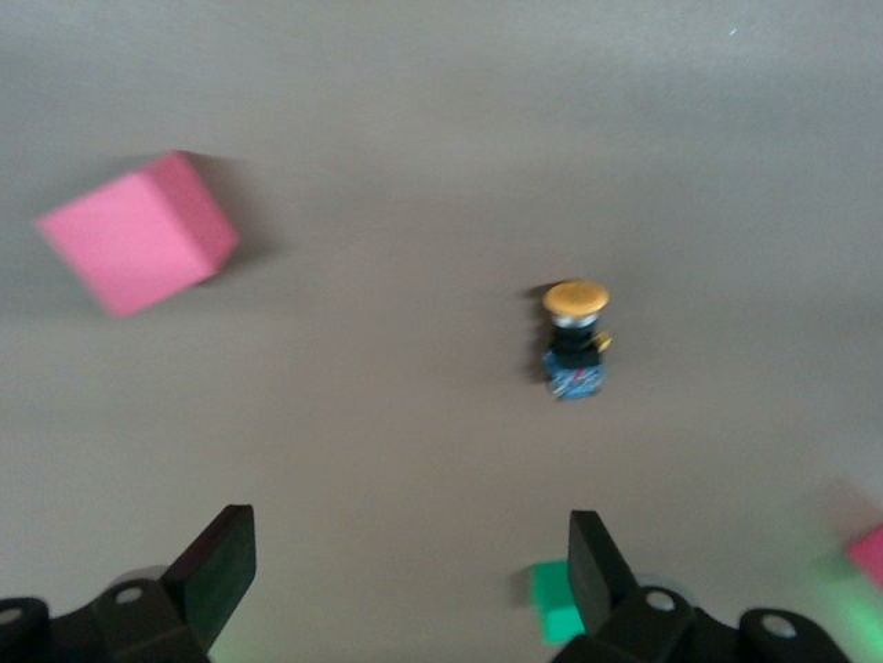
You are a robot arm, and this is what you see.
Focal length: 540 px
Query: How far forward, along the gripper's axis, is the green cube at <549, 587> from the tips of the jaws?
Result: 307mm.
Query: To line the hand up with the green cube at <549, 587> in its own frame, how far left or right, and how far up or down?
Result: Shift 105mm to the right and 194mm down.
